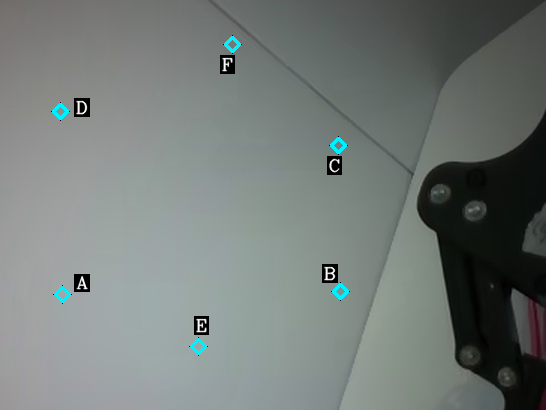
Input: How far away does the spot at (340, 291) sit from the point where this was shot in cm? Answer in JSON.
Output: {"answer_cm": 65.2}
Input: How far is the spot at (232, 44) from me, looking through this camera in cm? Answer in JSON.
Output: {"answer_cm": 67.1}
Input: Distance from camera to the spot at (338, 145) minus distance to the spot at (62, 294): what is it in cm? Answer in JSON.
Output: {"answer_cm": 20.3}
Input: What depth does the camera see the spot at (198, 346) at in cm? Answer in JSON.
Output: {"answer_cm": 55.1}
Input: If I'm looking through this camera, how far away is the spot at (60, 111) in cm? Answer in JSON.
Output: {"answer_cm": 55.1}
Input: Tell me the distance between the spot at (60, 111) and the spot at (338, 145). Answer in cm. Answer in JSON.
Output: {"answer_cm": 23.8}
